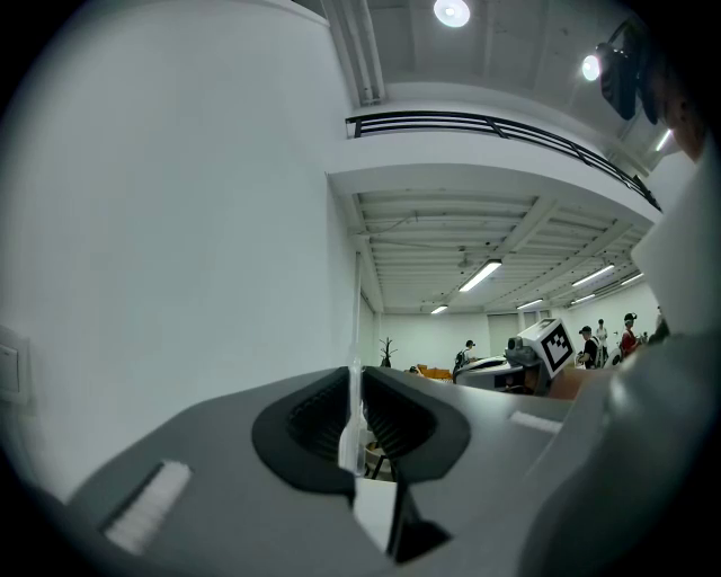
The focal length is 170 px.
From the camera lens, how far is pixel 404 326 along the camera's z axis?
5.124 metres

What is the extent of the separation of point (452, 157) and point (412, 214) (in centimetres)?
78.2

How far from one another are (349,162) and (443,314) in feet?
17.410

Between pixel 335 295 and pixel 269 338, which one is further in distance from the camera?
pixel 335 295

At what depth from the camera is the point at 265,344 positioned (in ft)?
1.533

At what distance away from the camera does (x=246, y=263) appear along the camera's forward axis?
1.327 ft

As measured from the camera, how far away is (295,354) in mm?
631

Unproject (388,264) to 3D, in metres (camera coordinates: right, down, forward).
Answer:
(0.479, -0.326, 2.609)

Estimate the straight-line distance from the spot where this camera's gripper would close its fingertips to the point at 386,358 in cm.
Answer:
329.5

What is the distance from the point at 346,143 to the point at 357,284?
4.258 feet

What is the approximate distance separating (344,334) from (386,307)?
4.004 metres

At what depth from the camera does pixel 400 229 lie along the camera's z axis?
1.808m

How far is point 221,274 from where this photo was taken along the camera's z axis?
1.074 ft

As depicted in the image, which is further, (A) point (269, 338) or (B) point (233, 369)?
(A) point (269, 338)

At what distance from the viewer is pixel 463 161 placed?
0.779 m

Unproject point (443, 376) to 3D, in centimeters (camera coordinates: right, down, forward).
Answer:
(250.6, 268.9, 428.6)

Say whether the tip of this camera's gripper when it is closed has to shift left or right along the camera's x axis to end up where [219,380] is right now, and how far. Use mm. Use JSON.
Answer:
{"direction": "left", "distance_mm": 322}

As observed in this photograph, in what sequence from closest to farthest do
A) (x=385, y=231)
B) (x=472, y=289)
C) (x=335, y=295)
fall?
(x=335, y=295) < (x=385, y=231) < (x=472, y=289)

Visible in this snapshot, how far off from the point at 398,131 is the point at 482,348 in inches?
238.73

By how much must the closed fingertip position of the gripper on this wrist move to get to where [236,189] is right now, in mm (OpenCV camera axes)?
(-319, -298, 237)

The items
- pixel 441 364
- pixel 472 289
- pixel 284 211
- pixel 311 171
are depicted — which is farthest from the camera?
pixel 441 364

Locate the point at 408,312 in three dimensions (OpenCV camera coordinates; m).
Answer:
(1.612, 0.878, 5.196)

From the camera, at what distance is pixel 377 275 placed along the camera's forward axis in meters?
3.034

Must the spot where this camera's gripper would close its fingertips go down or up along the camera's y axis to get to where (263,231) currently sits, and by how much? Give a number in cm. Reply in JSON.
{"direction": "up", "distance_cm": 21.7}

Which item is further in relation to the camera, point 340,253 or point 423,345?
point 423,345

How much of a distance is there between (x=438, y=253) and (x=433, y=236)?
43.2 cm

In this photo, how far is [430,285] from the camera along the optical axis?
10.990ft
